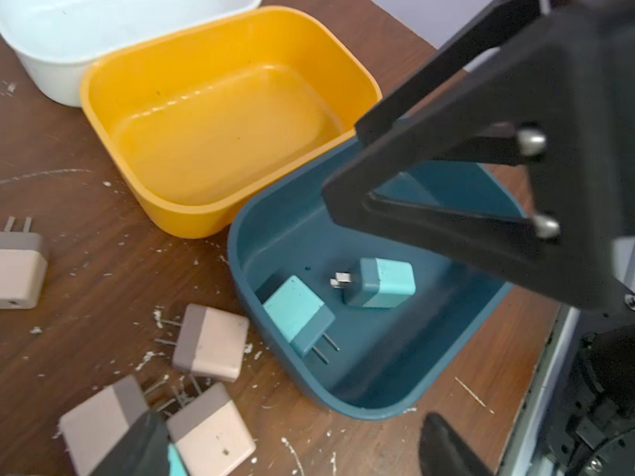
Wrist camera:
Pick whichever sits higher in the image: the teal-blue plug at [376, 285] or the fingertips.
the teal-blue plug at [376, 285]
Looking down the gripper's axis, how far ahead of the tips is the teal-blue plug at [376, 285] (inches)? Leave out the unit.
6.6
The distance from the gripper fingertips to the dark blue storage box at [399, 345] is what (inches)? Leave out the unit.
9.7
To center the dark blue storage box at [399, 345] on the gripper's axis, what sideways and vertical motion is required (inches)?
3.6 to the right, 6.1 down
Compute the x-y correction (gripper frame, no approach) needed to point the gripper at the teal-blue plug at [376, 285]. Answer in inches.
2.6 to the right, 3.8 down
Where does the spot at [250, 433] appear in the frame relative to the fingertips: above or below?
below
